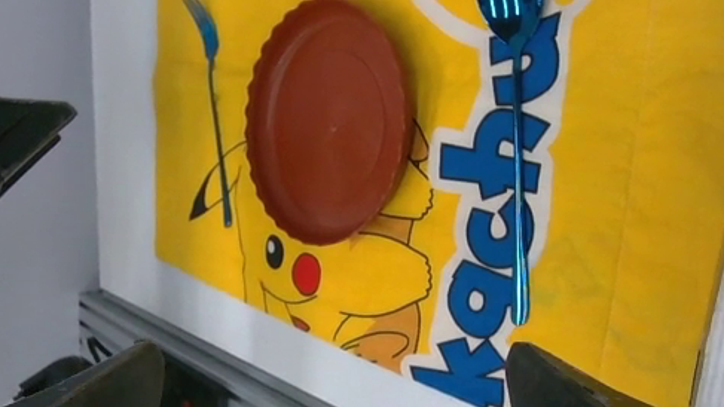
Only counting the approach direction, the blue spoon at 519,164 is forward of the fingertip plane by 17.5 centimeters.
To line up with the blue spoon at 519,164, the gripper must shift right.
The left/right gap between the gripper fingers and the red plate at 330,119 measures 0.8 centimeters left.
